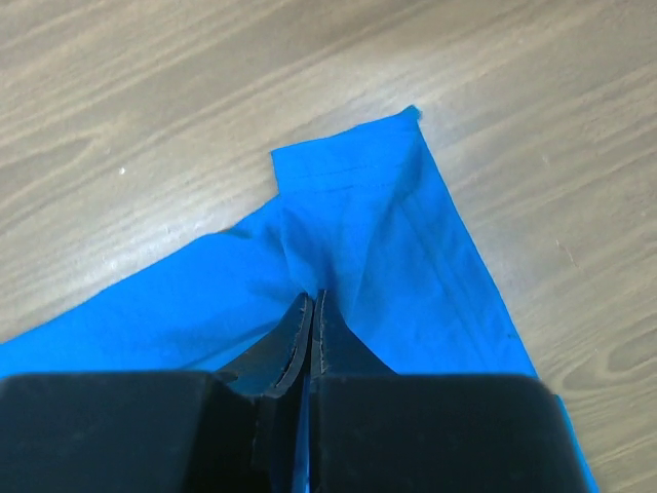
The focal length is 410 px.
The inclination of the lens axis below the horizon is 84 degrees.
